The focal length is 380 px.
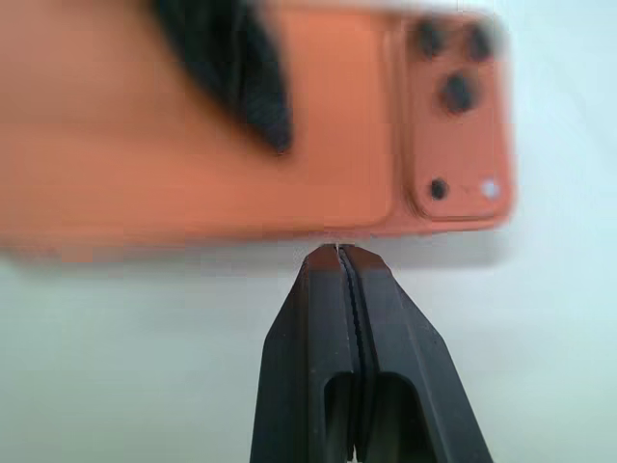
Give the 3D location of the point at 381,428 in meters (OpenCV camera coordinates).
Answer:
(0.012, 0.032, 0.061)

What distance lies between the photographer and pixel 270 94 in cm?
12.5

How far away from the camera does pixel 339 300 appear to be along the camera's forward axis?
0.068m

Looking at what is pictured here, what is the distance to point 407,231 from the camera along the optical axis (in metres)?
0.142

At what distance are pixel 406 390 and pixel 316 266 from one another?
0.029 meters

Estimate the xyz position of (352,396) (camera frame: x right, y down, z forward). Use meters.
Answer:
(0.008, 0.026, 0.059)

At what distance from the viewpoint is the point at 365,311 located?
66 millimetres

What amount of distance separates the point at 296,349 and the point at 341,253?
0.104 ft

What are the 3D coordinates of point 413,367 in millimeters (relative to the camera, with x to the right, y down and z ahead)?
(17, 21, 58)

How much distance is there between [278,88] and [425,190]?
6.4cm

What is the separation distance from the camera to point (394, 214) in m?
0.142

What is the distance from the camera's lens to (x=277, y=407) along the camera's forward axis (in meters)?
0.055

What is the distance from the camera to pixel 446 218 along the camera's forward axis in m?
0.142

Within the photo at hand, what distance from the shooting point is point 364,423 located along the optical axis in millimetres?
61

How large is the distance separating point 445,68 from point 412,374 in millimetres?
127

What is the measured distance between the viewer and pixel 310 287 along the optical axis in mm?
71
